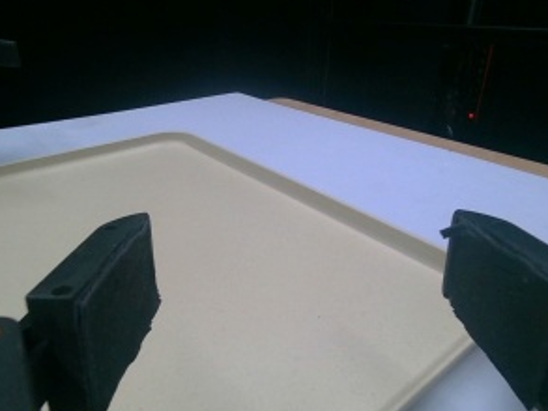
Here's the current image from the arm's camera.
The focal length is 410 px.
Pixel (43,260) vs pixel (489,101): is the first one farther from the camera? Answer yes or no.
no

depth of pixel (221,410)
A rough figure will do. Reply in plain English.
Somewhere near 16 cm.

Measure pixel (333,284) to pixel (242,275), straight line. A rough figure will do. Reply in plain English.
The distance is about 5 cm.

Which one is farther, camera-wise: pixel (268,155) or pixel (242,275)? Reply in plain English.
Pixel (268,155), by depth.

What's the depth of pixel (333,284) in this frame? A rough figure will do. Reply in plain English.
It's roughly 23 cm from the lens.

